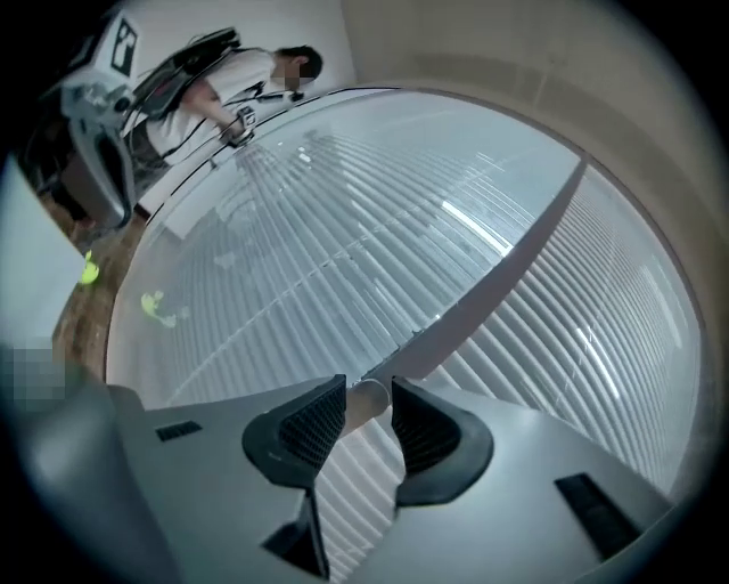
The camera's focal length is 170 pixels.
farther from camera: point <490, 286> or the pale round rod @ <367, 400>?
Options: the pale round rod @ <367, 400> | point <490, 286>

point <490, 286>

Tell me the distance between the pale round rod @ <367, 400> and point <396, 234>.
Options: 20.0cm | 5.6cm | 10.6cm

20.0cm

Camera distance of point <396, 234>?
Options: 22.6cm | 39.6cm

22.6cm

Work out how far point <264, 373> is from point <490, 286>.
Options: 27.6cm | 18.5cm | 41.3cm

27.6cm

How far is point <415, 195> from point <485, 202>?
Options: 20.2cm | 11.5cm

11.5cm

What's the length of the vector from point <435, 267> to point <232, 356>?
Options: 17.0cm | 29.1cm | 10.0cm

29.1cm

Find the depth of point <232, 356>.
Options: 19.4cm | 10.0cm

19.4cm

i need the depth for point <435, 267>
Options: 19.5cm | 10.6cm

19.5cm

